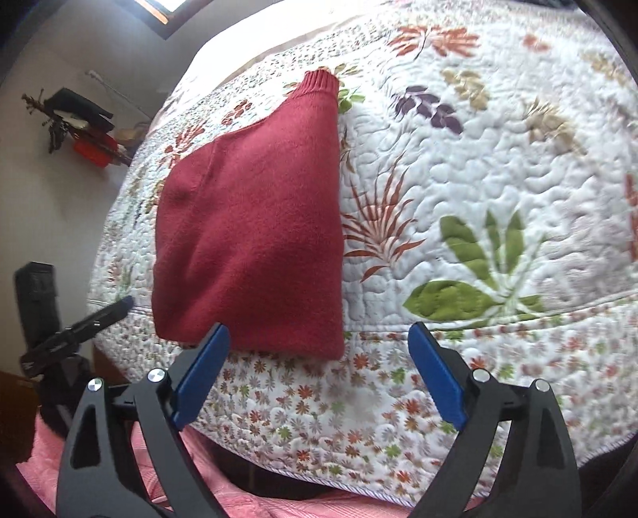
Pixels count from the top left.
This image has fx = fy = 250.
The camera is separated from the spot at pixel (236, 146) by 271 mm.
From the viewpoint of this photo, the spot at pixel (228, 83) is 539 mm away.
For the spot at pixel (359, 130) versus the spot at pixel (520, 170), the deeper object is the spot at pixel (359, 130).
The distance of the spot at pixel (228, 83) from the spot at pixel (206, 252) is about 614 mm.
The spot at pixel (302, 467) is at a depth of 175 mm.
